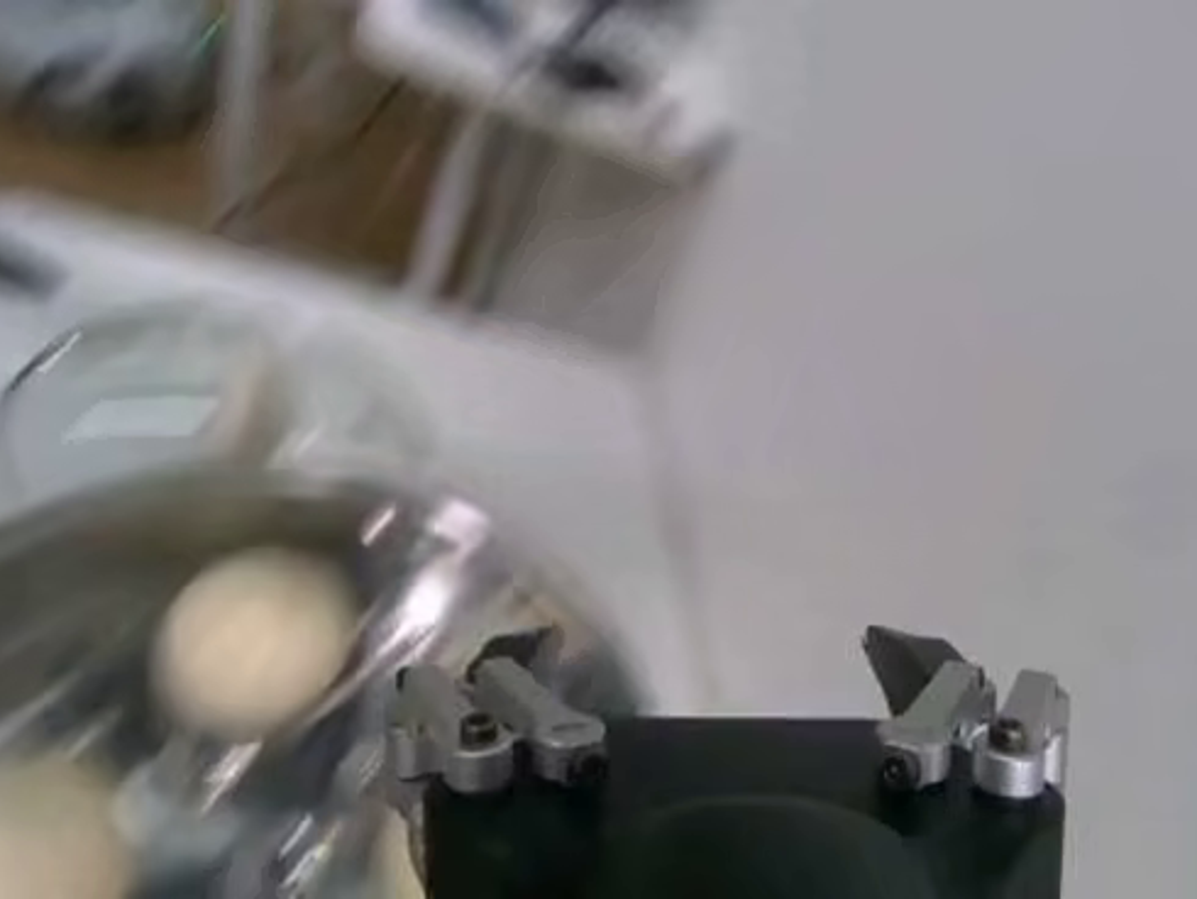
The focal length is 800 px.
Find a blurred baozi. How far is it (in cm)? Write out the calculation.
Position in the image: (255, 641)
Opposite edges: (201, 572), (302, 707)
Size in pixels = sqrt((302 - 201)**2 + (707 - 572)**2) = 169 px
Actual size ~ 7.6 cm
Distance from the camera = focal length * actual size / size in pixels = 800 * 7.6 / 169 = 36.0 cm
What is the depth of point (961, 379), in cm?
46.8
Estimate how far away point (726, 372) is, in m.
0.749
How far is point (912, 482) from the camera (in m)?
0.488
